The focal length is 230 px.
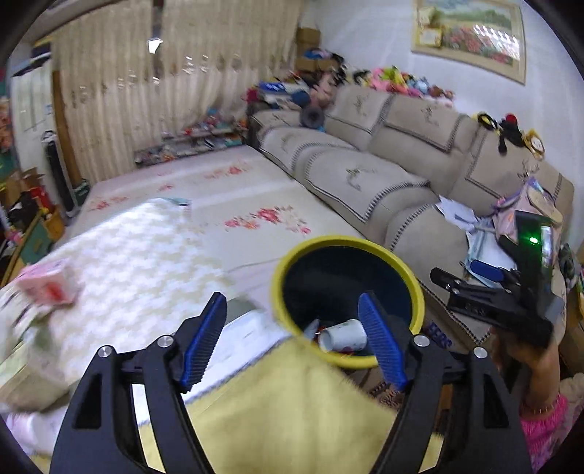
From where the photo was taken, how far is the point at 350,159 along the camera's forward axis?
1.267 m

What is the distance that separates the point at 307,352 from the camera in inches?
7.84

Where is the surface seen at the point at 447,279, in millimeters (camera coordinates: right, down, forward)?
(170, 42, 196)

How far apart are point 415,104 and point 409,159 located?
45.7 centimetres

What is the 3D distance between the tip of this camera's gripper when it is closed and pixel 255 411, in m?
0.115

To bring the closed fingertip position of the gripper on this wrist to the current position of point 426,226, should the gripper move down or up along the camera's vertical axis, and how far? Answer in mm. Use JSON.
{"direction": "up", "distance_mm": 92}

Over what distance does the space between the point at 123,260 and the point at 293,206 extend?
1.175 m

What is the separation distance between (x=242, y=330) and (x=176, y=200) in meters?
0.313

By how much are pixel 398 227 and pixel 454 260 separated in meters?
0.299

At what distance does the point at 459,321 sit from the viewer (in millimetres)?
655

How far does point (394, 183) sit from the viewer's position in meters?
1.044

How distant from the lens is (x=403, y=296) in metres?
0.334

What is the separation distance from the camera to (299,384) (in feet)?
0.558

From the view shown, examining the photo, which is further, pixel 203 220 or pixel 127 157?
pixel 127 157

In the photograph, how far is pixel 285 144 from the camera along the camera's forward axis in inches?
64.60

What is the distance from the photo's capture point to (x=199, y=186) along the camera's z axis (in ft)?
5.043

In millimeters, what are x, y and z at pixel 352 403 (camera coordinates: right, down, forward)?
(56, 146, 156)

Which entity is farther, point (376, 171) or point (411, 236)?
point (376, 171)

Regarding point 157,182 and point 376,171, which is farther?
point 157,182

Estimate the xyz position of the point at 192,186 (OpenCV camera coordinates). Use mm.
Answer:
(-728, -402, 1530)

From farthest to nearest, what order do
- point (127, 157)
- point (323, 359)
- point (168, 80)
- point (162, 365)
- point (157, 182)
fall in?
point (127, 157) > point (168, 80) > point (157, 182) > point (323, 359) > point (162, 365)

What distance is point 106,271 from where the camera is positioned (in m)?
0.236

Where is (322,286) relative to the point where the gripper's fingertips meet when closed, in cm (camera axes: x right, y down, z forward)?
(6.5, 5.6, 30.7)

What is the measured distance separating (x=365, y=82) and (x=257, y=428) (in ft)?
7.612

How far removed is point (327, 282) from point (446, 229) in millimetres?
680

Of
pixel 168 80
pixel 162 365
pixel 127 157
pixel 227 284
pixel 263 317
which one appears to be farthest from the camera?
pixel 127 157

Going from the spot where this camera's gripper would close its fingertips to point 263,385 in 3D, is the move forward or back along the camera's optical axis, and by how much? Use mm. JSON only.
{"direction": "forward", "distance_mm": 36}
